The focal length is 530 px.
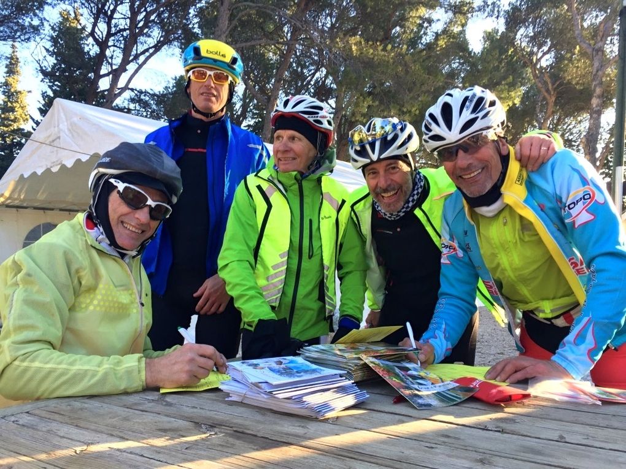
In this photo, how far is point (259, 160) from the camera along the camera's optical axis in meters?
3.67

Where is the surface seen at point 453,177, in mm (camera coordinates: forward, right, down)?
(2453, 652, -264)

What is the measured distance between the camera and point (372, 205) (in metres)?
3.11

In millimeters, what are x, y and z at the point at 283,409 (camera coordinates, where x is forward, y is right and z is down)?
(1691, -93, 560)

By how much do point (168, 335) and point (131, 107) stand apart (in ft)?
58.2

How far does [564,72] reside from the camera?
67.4ft

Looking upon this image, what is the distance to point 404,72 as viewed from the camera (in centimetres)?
1377

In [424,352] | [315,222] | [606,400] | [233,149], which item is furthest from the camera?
[233,149]

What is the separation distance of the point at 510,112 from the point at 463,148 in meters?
20.9

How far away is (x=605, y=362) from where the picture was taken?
7.54ft

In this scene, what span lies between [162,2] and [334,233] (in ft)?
50.7

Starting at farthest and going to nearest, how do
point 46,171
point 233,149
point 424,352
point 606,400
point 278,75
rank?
point 278,75 > point 46,171 > point 233,149 > point 424,352 > point 606,400

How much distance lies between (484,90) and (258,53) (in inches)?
620

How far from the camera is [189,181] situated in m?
3.36

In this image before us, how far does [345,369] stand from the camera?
2020 mm

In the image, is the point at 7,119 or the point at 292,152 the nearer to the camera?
the point at 292,152

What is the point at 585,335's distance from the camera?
2.02 m

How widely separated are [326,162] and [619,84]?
7.65 m

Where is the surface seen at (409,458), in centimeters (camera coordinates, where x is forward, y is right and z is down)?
(131, 24, 56)

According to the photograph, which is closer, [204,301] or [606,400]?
[606,400]

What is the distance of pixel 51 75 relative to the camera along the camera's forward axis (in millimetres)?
18953

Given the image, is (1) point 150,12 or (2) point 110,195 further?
(1) point 150,12

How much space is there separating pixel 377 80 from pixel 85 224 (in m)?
12.0
